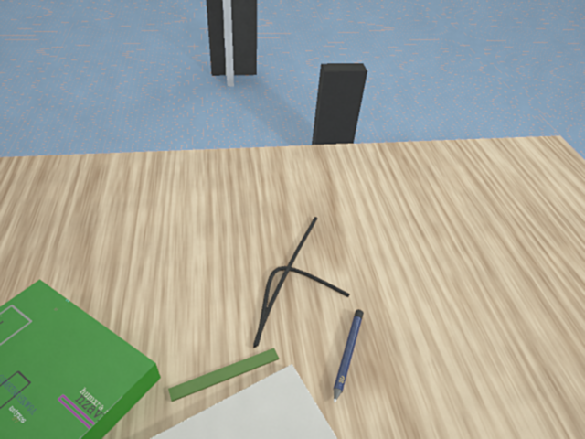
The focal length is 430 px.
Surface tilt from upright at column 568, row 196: 90 deg
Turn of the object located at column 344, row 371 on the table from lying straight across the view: 71 deg
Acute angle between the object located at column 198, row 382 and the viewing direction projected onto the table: 62 deg
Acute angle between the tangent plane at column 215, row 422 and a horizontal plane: 0 deg
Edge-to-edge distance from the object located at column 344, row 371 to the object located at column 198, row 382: 0.060 m
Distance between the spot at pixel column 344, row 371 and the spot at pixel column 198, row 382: 0.143 m
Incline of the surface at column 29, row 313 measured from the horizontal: 9 deg
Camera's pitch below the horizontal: 45 deg
